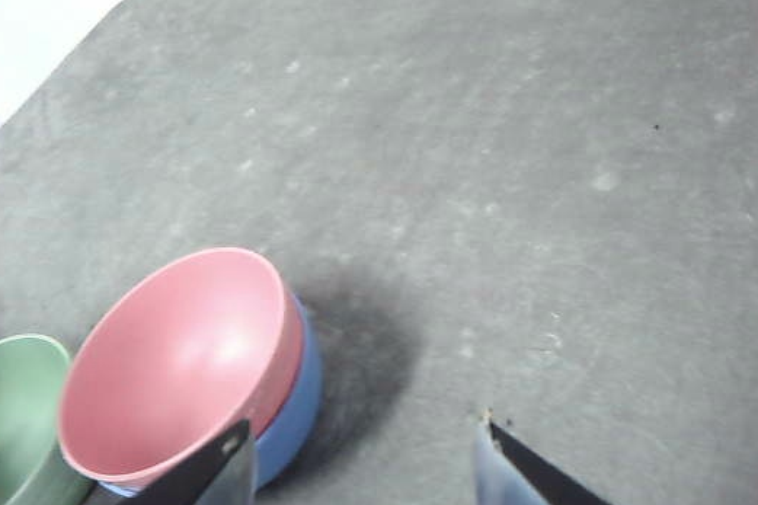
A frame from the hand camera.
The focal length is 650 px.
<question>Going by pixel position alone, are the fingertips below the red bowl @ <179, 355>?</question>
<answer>Yes.</answer>
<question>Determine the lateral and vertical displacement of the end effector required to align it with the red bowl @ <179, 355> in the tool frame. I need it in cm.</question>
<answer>12.3 cm left and 11.4 cm down.</answer>
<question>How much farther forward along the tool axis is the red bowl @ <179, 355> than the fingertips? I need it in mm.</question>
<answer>281 mm.</answer>
